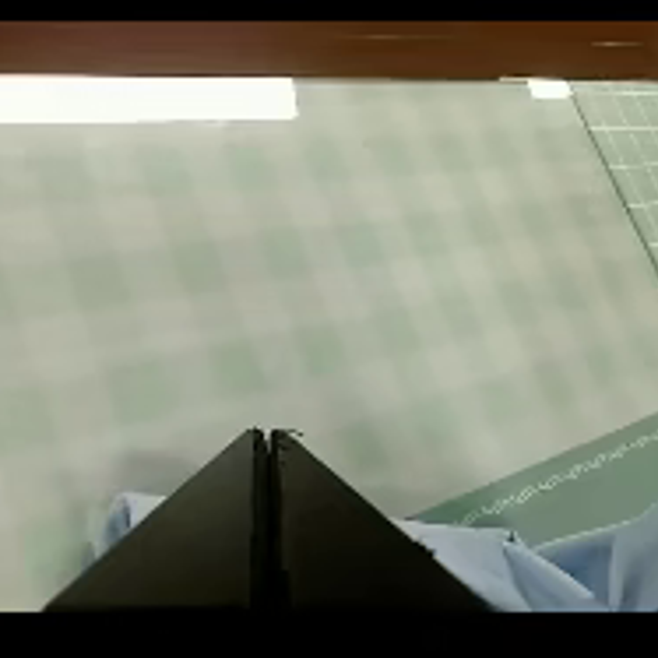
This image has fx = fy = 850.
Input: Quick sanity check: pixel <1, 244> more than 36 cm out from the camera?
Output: Yep
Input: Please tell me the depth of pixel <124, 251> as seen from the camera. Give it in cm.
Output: 55.7 cm
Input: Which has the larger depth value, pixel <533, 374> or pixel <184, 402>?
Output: Pixel <533, 374>
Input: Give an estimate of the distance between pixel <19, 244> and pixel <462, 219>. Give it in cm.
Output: 40.1 cm
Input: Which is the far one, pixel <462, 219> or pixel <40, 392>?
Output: Pixel <462, 219>
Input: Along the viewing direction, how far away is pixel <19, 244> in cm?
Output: 51.7 cm
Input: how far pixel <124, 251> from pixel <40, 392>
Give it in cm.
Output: 11.6 cm
